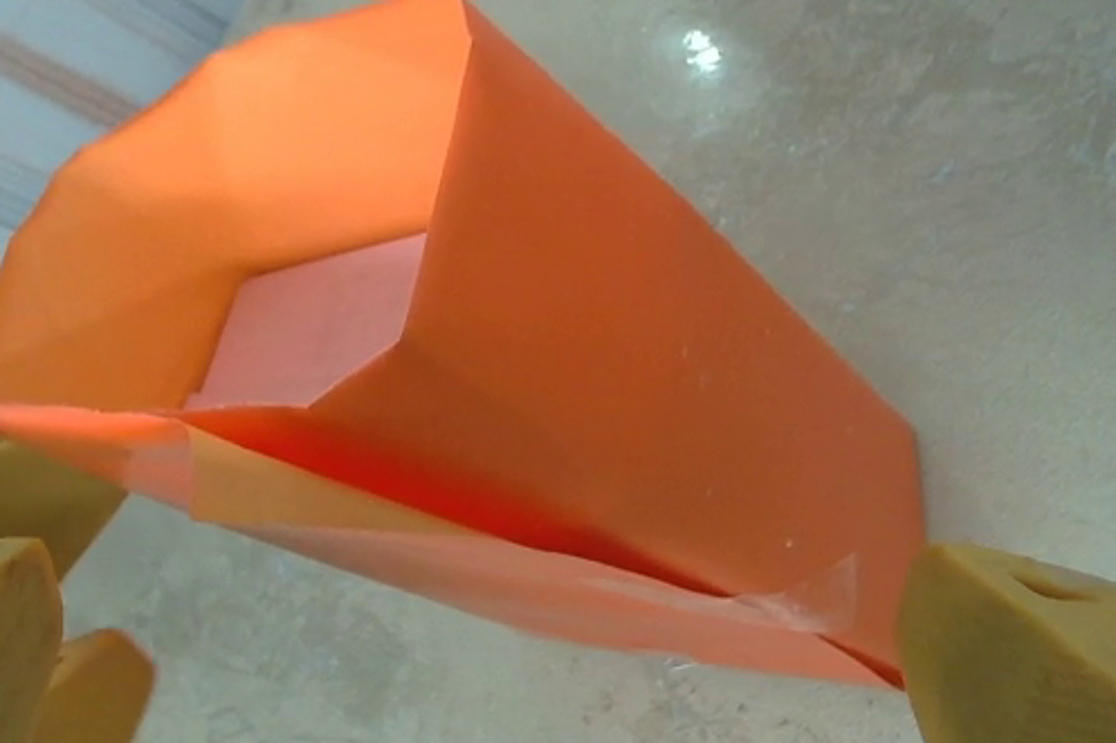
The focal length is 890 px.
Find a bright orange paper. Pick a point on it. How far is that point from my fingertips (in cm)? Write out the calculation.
Where the fingertips would meet: at (477, 582), depth ≈ 9.4 cm
Bright orange paper: at (602, 447), depth ≈ 14.4 cm
Forward = object depth − fingertip depth = 14.4 − 9.4 = 5.0 cm
Right of the fingertips ≈ 2.1 cm
Down from the fingertips ≈ -0.4 cm
Straight-line distance = √(forward² + right² + down²) = √(5.0² + 2.1² + (-0.4)²) = 5.4 cm
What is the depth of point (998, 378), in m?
0.252
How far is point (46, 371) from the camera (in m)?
0.222
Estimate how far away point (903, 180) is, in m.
0.293
